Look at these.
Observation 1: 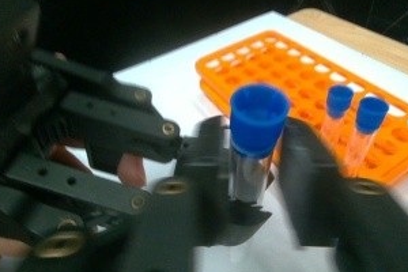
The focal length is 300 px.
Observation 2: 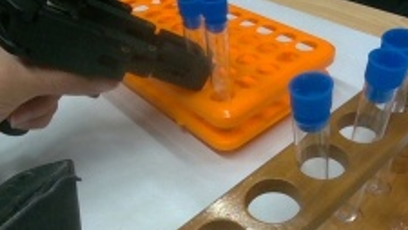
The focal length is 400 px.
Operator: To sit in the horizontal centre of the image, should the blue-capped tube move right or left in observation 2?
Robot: Left.
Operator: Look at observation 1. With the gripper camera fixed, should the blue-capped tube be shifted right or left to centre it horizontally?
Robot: Left.
